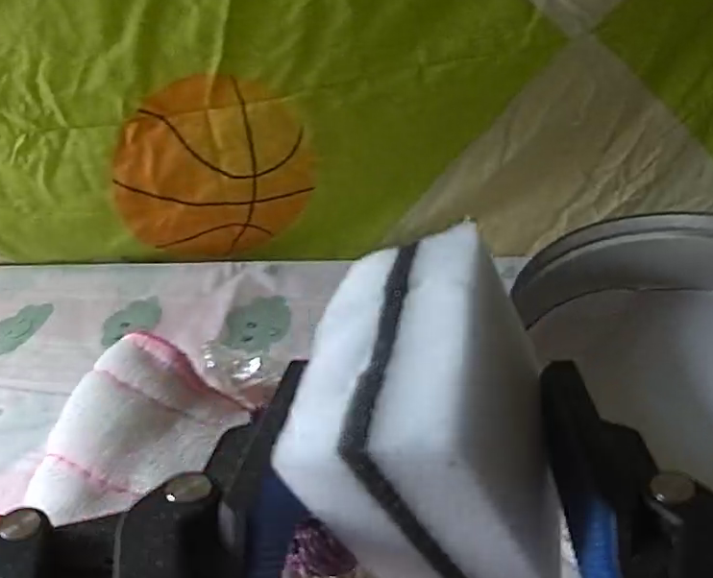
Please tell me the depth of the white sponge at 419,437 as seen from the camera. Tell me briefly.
The depth of the white sponge at 419,437 is 0.072 m.
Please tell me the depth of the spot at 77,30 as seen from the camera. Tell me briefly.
The depth of the spot at 77,30 is 0.326 m.
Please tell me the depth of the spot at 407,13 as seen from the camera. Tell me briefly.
The depth of the spot at 407,13 is 0.326 m.
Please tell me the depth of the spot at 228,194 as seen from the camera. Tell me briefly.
The depth of the spot at 228,194 is 0.400 m.
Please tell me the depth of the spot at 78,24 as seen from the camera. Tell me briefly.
The depth of the spot at 78,24 is 0.324 m.
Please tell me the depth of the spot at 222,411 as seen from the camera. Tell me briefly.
The depth of the spot at 222,411 is 0.239 m.
